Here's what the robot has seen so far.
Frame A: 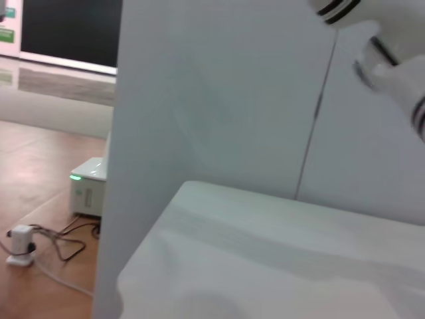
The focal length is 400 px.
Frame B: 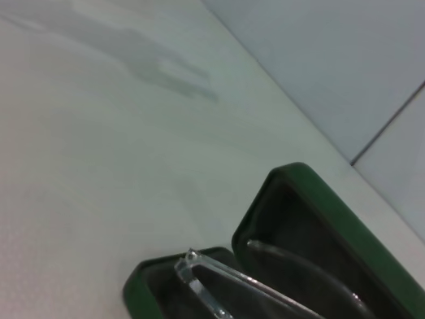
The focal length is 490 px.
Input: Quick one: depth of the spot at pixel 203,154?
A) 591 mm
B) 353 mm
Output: B
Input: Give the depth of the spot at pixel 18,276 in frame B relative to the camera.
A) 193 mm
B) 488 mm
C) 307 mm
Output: A
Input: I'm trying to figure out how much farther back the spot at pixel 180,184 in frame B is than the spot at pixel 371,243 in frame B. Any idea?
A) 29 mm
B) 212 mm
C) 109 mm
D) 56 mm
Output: C
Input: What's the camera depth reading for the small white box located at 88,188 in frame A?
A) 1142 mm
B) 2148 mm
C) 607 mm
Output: B
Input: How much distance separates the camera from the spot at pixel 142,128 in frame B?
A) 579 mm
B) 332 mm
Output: B
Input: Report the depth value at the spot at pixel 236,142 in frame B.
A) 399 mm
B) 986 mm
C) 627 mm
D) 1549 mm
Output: A
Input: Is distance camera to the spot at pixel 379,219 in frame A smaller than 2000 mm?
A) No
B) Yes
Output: B
